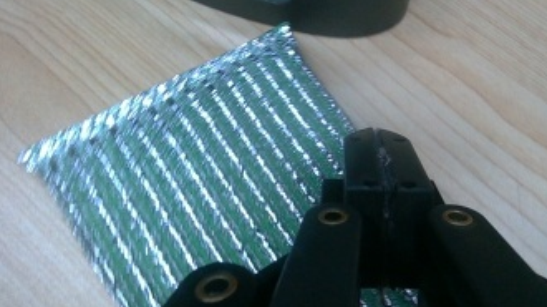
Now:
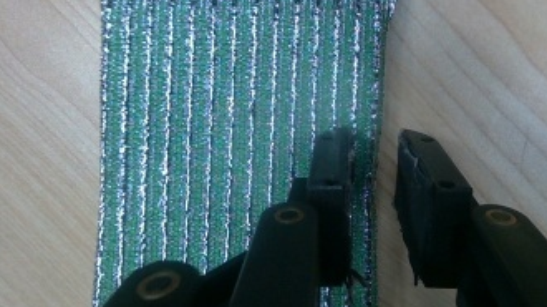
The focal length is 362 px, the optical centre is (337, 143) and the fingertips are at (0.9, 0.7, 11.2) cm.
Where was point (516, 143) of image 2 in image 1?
[509, 187]
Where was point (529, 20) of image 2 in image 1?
[495, 87]
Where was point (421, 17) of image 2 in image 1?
[409, 86]
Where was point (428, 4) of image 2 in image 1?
[412, 76]
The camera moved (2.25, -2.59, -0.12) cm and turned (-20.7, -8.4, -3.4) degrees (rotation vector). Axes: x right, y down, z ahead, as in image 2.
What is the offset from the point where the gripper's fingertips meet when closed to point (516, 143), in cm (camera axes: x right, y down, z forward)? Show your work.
Match in image 1: (509, 187)
Lens distortion: small
Without the rotation = (509, 187) rotated by (20.7, 8.4, 3.4) degrees = (584, 65)
Parallax in y = 65 - 143 = -78 px
Pixels from centre = 65 - 143 = -78 px
Depth = (focal length * move down - pixels from centre * move ahead) / parallax = (362 * (-2.59) - (-78) * (-0.12)) / (-78) = (-937.58 - 9.36) / (-78) = -946.94 / (-78) = 12.1 cm
Right of the camera = (x - centre x) * depth / focal length = (516 - 337) * 12.1 / 362 = 6.0 cm
Down from the camera = (y - centre y) * depth / focal length = (143 - 143) * 12.1 / 362 = 0.0 cm
Offset = (right, down, depth) - fingertips = (6.0, 0.0, 12.1) - (0.9, 0.7, 11.2) = (5.1, -0.7, 0.9) cm
Between the fingers? no
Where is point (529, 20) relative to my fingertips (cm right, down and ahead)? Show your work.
Match in image 1: (495, 87)
Lens distortion: small
Without the rotation = (495, 87) rotated by (20.7, 8.4, 3.4) degrees = (600, -60)
Parallax in y = -60 - 20 = -80 px
Pixels from centre = -60 - 143 = -203 px
Depth = (focal length * move down - pixels from centre * move ahead) / parallax = (362 * (-2.59) - (-203) * (-0.12)) / (-80) = (-937.58 - 24.36) / (-80) = -961.94 / (-80) = 12.0 cm
Right of the camera = (x - centre x) * depth / focal length = (529 - 337) * 12.0 / 362 = 6.4 cm
Down from the camera = (y - centre y) * depth / focal length = (20 - 143) * 12.0 / 362 = -4.1 cm
Offset = (right, down, depth) - fingertips = (6.4, -4.1, 12.0) - (0.9, 0.7, 11.2) = (5.5, -4.8, 0.8) cm
Between the fingers? no
